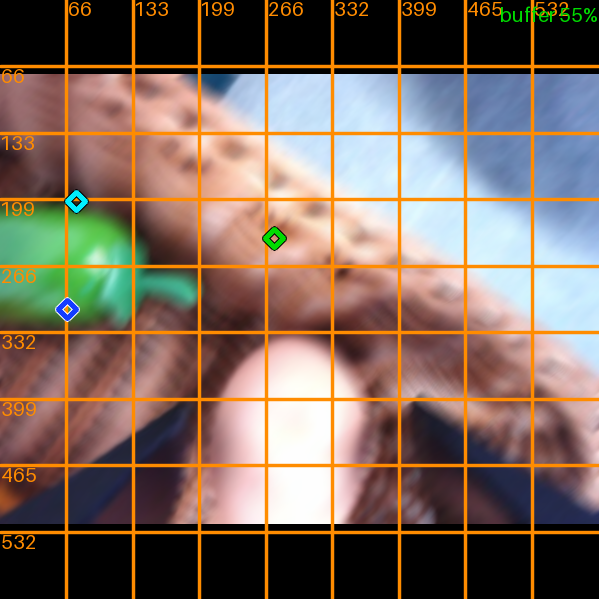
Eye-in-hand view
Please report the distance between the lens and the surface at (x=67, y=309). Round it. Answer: Close to 12 cm.
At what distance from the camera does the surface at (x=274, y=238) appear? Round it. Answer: It's 11 cm away.
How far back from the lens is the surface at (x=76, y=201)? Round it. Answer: The camera is 14 cm from the surface at (x=76, y=201).
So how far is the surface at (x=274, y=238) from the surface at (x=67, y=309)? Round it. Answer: Close to 5 cm.
